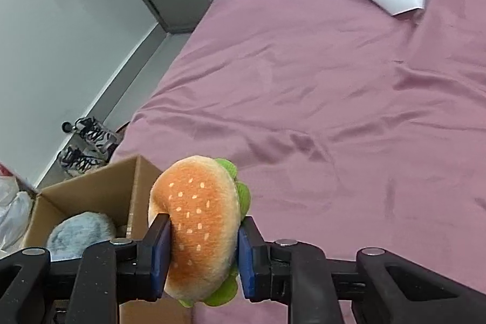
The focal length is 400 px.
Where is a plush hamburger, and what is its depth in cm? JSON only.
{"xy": [201, 196], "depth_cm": 13.4}
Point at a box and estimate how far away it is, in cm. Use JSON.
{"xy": [117, 189], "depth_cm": 39.9}
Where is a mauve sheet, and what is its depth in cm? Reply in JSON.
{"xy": [462, 140], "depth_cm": 29.0}
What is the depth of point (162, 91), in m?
0.597
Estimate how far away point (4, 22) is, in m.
1.261
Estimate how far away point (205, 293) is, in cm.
12.6
